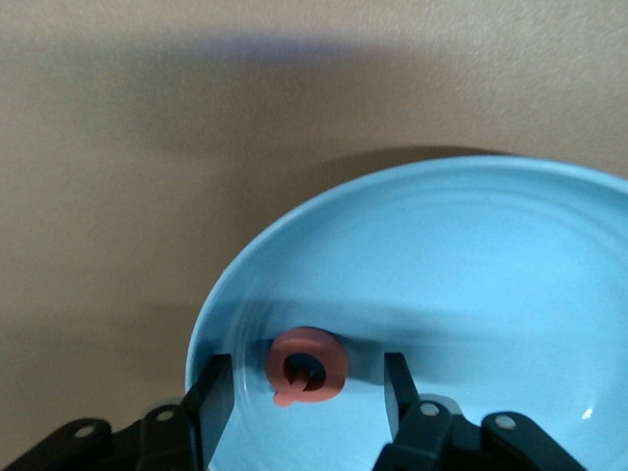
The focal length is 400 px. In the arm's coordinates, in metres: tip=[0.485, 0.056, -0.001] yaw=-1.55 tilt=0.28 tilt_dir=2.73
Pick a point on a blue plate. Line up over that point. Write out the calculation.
Blue plate: pixel (511, 272)
Going straight down, the gripper lands at: (308, 369)
Offset right in the image ≈ 0.073 m
Offset up in the image ≈ 0.048 m
Image right, in the arm's axes = (cos(yaw), sin(yaw)) = (cos(-1.55), sin(-1.55)) = (0.021, -1.000)
Image up, in the arm's axes = (-sin(yaw), cos(yaw)) = (1.000, 0.021)
Move = offset right * image right + offset up * image up = 0.073 * (0.021, -1.000) + 0.048 * (1.000, 0.021) = (0.050, -0.072) m
New position = tip + move = (0.485, 0.056) + (0.050, -0.072) = (0.535, -0.016) m
Length of the move = sqrt(0.050^2 + (-0.072)^2) = 0.088 m
Lined up already (within 0.02 m)? 0.088 >= 0.02, so no
